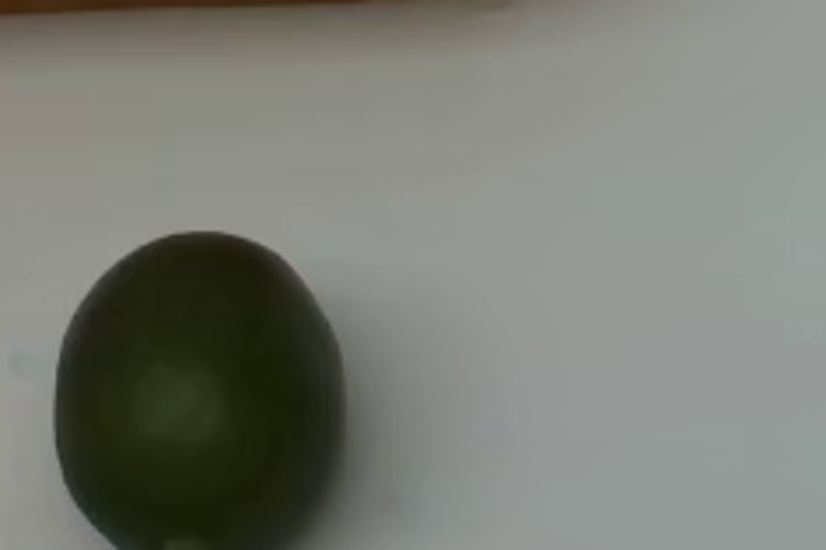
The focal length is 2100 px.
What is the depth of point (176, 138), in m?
0.526
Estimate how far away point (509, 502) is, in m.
0.443
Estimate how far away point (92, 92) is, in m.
0.541
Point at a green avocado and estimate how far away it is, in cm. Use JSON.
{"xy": [201, 401], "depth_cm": 40.8}
